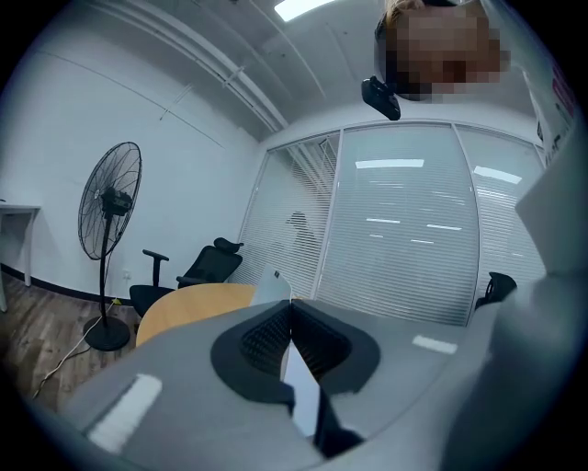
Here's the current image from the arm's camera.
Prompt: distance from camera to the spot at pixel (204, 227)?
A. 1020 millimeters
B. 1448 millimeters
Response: B

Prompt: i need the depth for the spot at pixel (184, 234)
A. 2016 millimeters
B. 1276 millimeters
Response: B

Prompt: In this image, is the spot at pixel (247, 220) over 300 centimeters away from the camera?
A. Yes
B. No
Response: B

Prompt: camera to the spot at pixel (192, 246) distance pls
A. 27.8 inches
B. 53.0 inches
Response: B

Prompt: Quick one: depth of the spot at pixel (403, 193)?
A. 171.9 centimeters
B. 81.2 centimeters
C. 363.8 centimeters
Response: B

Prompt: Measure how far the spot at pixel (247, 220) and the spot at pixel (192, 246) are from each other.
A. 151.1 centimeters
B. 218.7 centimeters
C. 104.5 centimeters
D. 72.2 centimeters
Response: D

